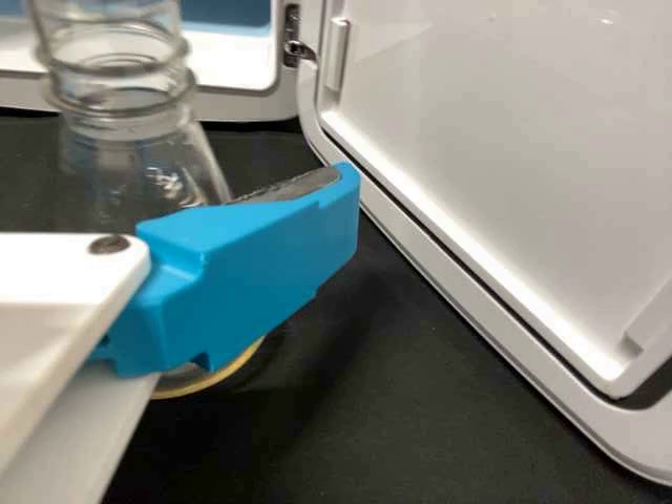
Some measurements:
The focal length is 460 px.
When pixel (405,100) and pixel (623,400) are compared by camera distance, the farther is pixel (405,100).
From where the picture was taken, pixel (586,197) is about 14.2 centimetres away.
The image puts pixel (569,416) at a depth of 16.5 centimetres.
